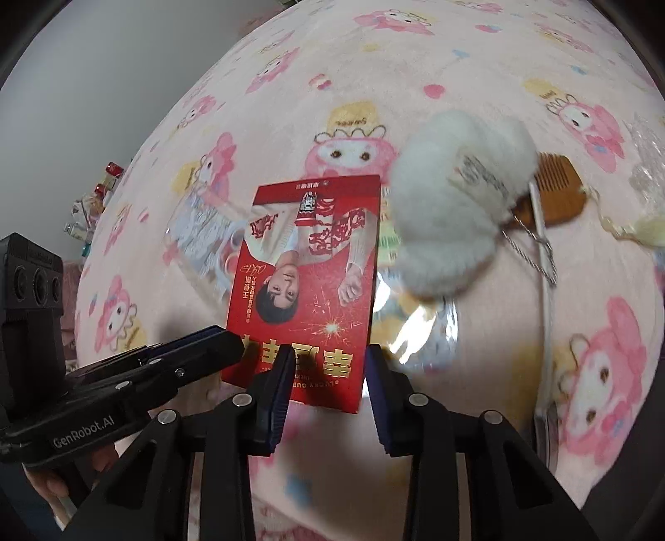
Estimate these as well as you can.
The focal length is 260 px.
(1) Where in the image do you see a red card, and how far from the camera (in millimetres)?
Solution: (308, 291), 141 mm
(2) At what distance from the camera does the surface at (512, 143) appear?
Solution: Roughly 86 mm.
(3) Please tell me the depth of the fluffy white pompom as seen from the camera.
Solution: 97 mm.
